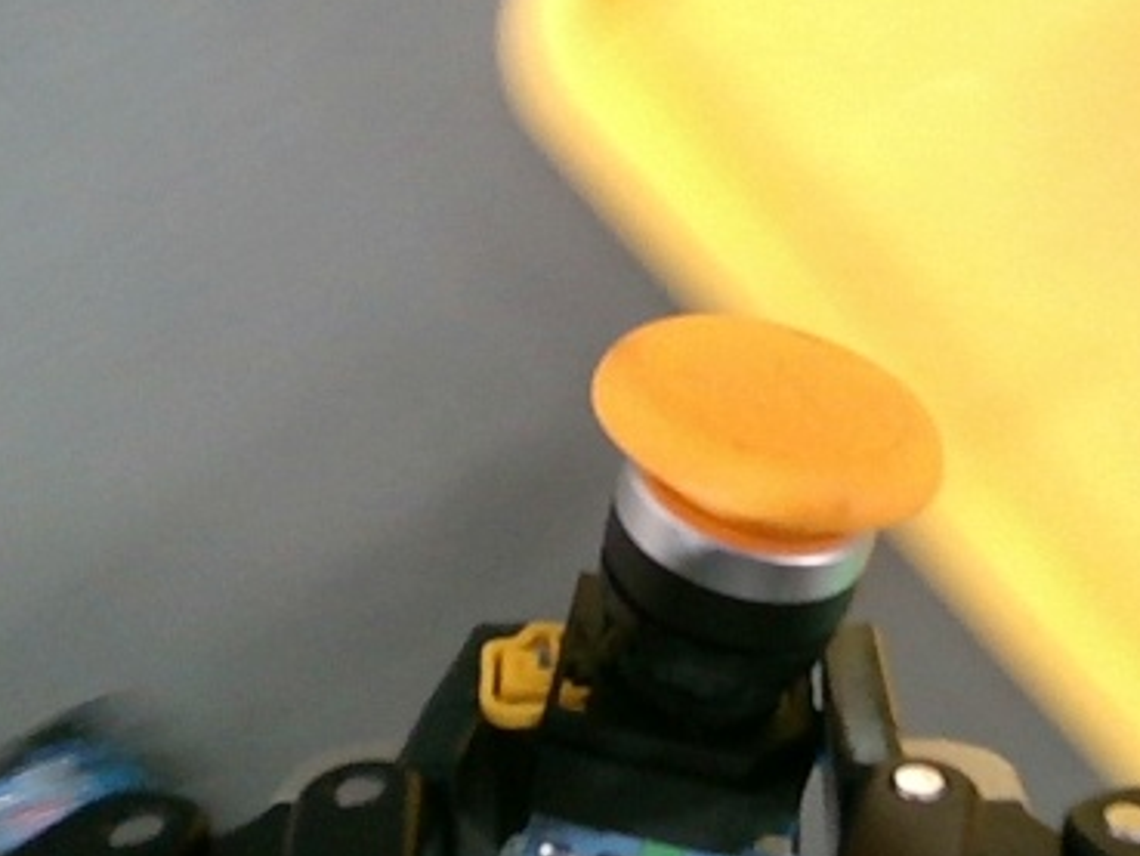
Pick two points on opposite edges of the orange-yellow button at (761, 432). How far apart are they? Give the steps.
True size ≈ 3.7 cm
Endpoints: (594, 390), (936, 476)
Size in pixels = √((936 - 594)² + (476 - 390)²) = 353 px
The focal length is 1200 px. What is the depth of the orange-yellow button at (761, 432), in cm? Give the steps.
Distance from the camera = focal length · true size / size in pixels = 1200 · 3.7 / 353 = 12.6 cm
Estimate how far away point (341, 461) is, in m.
0.35
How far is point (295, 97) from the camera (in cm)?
31.5
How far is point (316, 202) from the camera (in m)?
0.33
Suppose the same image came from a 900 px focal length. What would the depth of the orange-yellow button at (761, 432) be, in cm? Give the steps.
Distance from the camera = focal length · true size / size in pixels = 900 · 3.7 / 353 = 9.4 cm
